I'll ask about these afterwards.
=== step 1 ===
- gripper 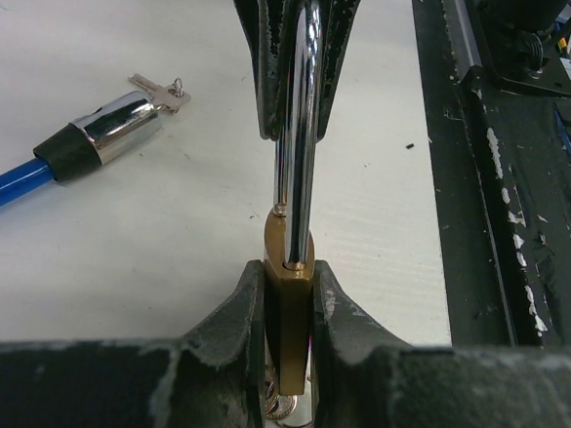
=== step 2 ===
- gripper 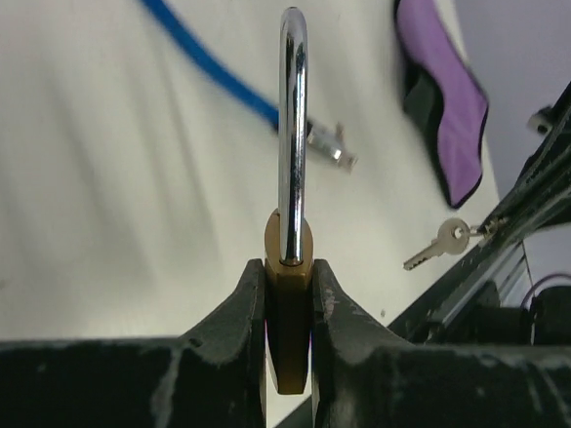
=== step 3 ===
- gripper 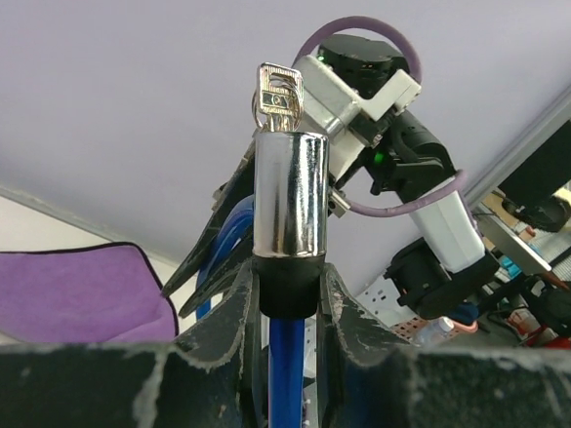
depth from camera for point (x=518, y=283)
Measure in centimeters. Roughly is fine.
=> 334
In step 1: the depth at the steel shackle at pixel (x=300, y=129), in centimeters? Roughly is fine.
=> 9
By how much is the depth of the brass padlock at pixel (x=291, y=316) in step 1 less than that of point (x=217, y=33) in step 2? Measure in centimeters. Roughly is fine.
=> 16
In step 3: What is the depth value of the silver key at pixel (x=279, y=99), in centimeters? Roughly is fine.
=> 12
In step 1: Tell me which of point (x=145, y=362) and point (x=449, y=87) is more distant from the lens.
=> point (x=449, y=87)
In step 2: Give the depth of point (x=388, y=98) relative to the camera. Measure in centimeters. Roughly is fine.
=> 43
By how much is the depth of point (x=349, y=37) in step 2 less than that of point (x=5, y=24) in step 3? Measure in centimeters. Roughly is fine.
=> 21
